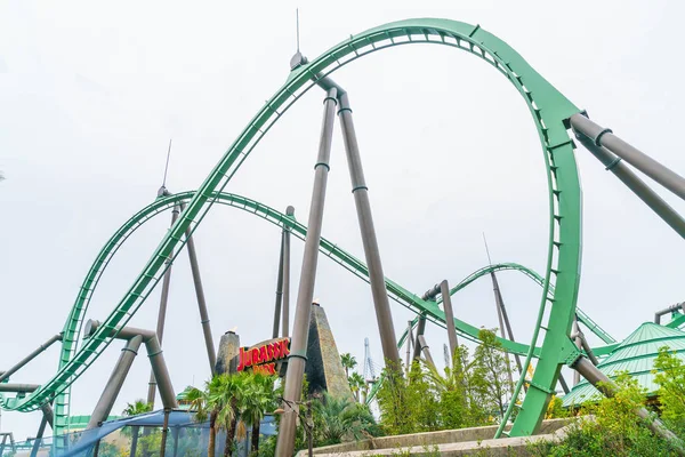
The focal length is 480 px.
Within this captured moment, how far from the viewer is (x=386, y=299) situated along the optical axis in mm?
13953

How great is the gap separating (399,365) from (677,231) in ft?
26.4

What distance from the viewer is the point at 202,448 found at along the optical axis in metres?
14.8

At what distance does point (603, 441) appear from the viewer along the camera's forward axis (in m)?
6.82

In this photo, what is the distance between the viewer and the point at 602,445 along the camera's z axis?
22.3ft

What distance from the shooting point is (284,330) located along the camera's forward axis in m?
20.3

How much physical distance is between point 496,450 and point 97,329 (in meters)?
16.2

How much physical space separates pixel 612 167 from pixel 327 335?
10.0 m

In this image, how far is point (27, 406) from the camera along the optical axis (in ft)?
66.9

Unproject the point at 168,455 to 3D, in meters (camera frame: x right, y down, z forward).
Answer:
(-5.29, 6.88, 14.64)

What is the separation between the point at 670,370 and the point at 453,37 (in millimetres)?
8714

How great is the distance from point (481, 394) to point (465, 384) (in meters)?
0.60

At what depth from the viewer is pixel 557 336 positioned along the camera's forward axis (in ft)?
27.2

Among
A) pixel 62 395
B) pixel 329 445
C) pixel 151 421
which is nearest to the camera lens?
pixel 329 445

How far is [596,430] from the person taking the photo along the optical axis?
713 centimetres

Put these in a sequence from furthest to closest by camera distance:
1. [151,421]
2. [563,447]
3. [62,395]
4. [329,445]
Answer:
1. [62,395]
2. [151,421]
3. [329,445]
4. [563,447]

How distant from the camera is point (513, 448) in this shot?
7.32 metres

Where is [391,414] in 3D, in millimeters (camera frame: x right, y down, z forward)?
(1428, 5462, 14188)

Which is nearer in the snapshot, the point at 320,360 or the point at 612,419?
the point at 612,419

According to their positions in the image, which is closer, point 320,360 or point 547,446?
point 547,446

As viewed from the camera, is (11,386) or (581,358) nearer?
(581,358)

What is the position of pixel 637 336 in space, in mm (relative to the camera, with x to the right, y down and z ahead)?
(9449, 3454, 15430)

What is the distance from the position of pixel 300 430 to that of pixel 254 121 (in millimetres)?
10776
